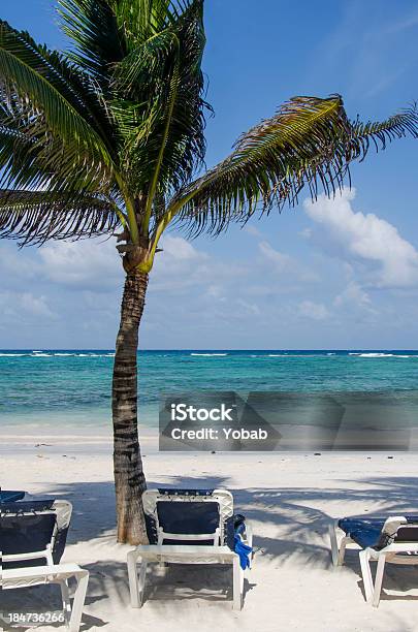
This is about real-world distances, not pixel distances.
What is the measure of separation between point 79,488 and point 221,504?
15.8 ft

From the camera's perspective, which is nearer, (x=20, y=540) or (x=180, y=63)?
(x=20, y=540)

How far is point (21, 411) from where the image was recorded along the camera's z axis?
30750 millimetres

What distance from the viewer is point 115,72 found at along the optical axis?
20.2 ft

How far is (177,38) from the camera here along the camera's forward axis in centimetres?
600

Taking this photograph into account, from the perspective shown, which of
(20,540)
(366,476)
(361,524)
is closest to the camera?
(20,540)

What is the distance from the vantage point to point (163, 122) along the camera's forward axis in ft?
21.1

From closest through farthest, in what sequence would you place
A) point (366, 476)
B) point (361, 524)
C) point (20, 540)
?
point (20, 540), point (361, 524), point (366, 476)

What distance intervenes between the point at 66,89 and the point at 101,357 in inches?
2897

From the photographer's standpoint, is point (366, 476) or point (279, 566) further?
point (366, 476)

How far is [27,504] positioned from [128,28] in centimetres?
448

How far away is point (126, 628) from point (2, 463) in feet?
28.6

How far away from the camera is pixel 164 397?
40.8 metres

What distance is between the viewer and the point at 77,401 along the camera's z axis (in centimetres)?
3556

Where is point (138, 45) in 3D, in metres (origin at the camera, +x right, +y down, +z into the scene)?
(-0.64, -2.47, 6.20)

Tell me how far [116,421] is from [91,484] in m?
3.92

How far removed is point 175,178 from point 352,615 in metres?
4.33

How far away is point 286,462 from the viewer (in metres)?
13.8

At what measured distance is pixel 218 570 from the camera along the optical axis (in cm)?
566

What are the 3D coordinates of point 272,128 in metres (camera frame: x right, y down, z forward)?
(0.59, -1.71, 6.20)

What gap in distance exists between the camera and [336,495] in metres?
9.09

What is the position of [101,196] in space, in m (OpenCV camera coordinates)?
(-1.09, -1.22, 6.92)

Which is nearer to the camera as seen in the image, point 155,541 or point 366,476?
point 155,541
